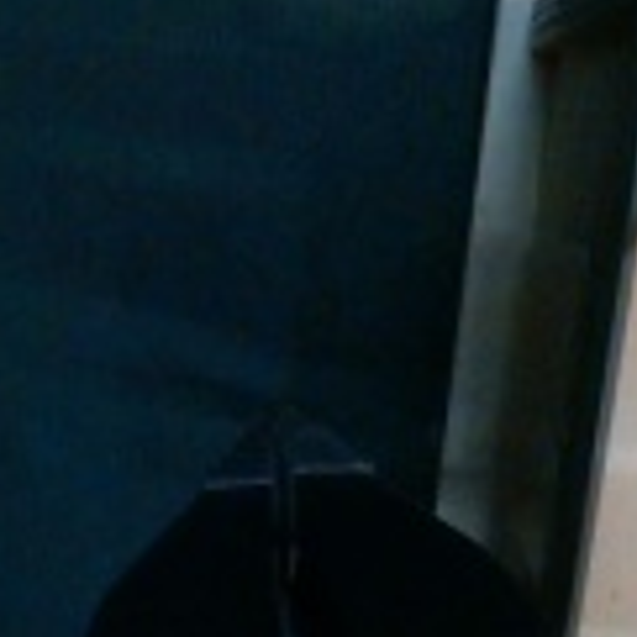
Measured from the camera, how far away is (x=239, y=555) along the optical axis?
0.096 m

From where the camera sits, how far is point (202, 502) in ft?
0.360

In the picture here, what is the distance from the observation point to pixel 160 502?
25.3 cm

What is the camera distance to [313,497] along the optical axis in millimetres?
111

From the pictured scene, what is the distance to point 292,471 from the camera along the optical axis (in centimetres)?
12.0

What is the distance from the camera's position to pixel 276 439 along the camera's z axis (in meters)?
0.133

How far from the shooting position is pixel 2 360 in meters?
0.249

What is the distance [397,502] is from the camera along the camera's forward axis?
107 mm
